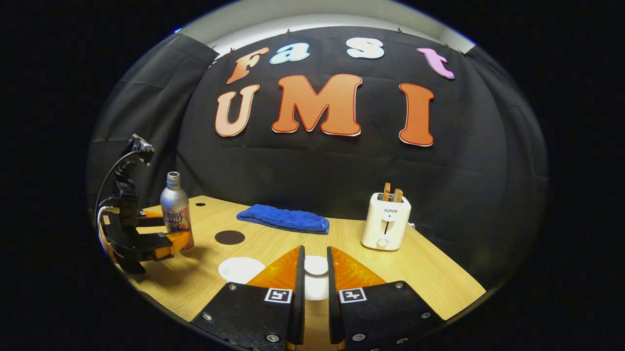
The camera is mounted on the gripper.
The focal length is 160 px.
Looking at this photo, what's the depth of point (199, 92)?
0.726 metres or so.

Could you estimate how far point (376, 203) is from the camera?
About 0.390 metres from the camera.

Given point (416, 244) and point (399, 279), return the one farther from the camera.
The more distant is point (416, 244).

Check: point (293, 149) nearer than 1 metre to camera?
yes

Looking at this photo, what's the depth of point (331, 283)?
Point (331, 283) sits about 0.084 metres away.

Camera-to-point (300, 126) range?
0.593 metres.

